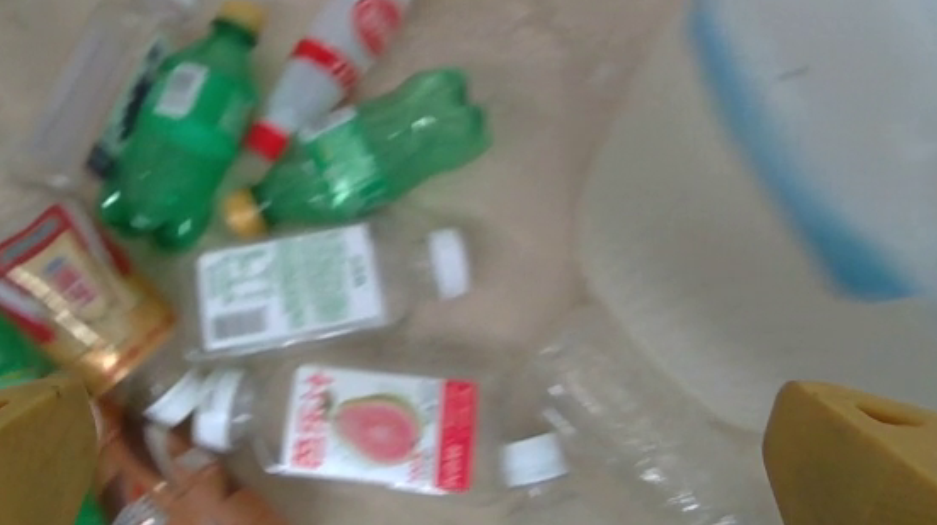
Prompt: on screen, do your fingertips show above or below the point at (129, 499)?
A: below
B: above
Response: B

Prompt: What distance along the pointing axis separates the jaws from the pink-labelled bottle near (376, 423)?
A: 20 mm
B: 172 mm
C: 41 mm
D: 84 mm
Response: B

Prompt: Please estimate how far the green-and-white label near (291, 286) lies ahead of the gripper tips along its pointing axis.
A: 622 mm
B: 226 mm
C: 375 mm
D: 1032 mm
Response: B

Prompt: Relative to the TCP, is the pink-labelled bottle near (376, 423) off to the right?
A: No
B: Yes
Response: A

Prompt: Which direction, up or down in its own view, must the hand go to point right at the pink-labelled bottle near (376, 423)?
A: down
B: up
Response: A

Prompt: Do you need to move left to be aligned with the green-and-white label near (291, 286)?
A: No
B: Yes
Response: B

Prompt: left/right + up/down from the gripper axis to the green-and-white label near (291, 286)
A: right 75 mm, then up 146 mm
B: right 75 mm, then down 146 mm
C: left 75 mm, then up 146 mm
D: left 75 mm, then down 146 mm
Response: D

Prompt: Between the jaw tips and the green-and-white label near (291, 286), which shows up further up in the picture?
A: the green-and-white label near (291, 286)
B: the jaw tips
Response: A

